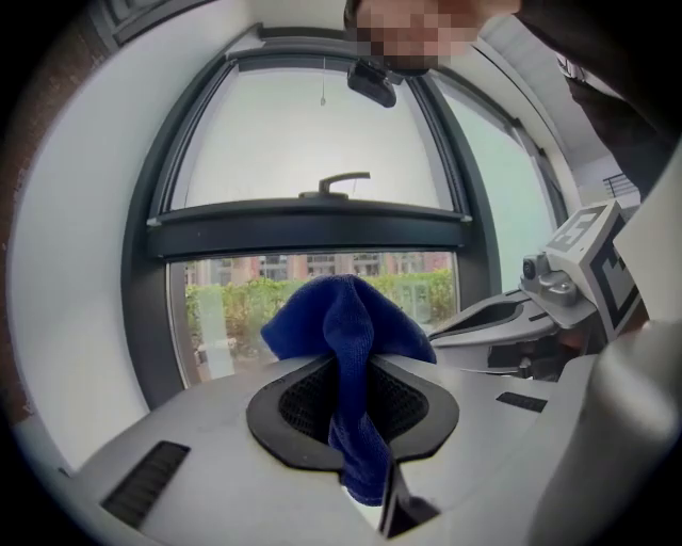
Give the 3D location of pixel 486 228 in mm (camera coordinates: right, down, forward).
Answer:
(421, -127, 371)

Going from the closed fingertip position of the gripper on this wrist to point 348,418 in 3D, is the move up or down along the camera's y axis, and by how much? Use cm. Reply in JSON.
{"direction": "down", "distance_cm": 4.2}

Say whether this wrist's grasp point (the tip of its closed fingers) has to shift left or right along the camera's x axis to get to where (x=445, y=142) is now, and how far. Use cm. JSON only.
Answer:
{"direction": "right", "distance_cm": 34.3}

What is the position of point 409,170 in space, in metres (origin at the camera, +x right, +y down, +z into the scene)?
(0.189, -0.289, 0.393)

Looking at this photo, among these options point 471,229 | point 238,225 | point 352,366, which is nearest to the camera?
point 352,366

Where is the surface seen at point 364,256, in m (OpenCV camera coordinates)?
(0.060, -0.042, 0.436)

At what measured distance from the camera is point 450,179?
1.341ft

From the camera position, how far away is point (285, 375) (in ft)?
0.210

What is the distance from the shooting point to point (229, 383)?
5.2 centimetres

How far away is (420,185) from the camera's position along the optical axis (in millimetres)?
397

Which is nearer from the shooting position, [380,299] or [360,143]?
[380,299]

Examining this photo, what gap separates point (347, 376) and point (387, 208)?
34.0cm

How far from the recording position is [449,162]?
40.2 cm

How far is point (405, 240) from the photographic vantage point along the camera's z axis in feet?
1.180

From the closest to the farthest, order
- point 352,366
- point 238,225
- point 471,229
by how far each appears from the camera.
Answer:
point 352,366 → point 238,225 → point 471,229

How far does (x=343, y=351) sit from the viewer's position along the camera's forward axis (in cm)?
8.8

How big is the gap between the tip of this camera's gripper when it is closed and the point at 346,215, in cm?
28.1

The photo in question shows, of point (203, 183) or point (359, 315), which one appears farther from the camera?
point (203, 183)

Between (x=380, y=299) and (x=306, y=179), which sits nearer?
(x=380, y=299)

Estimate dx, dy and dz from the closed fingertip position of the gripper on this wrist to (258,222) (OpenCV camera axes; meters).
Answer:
(-0.180, -0.154, 0.188)

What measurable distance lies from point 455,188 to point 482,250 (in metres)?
0.205

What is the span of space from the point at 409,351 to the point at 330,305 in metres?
0.061

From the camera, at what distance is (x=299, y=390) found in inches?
2.44

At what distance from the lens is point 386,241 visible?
351 mm

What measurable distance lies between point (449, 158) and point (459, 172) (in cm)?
5.7

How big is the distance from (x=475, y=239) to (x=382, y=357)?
0.509 m

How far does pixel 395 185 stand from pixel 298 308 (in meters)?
0.417
